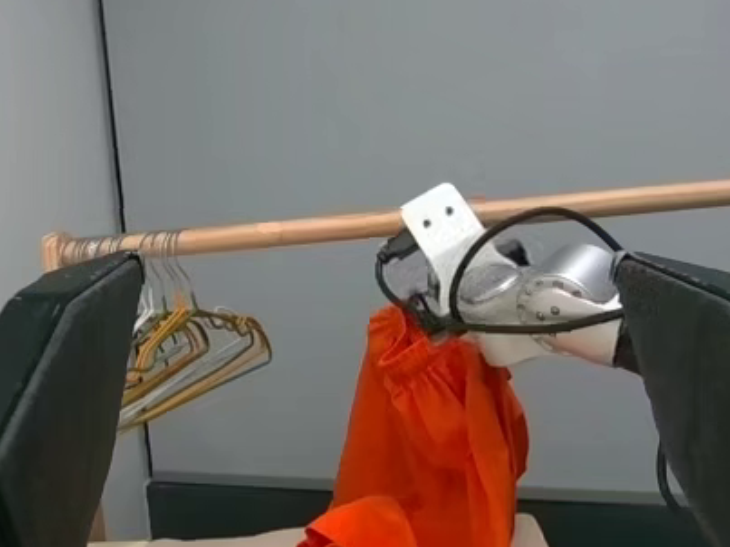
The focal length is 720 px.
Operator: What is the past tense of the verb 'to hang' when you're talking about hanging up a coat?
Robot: The past tense is 'hung', as in 'I hung up my coat'.
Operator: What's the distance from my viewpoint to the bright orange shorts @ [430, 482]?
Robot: about 63.5 cm
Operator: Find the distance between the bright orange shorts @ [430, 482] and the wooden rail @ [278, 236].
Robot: about 28.0 cm
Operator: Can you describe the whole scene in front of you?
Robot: A wooden rail runs across the view in front of plain grey walls, with a bunch of hangers at its left end. On the right, a white and silver robot arm with black cables is holding an orange garment with a gathered waistband. The dark jaws of my own gripper frame the scene on both sides.
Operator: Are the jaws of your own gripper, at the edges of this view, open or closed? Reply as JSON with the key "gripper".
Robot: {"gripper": "open"}
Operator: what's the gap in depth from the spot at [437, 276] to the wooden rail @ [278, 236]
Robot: about 21.9 cm
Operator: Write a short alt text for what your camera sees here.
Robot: A robot arm holds an orange garment beneath a wooden rail with hangers at one end.
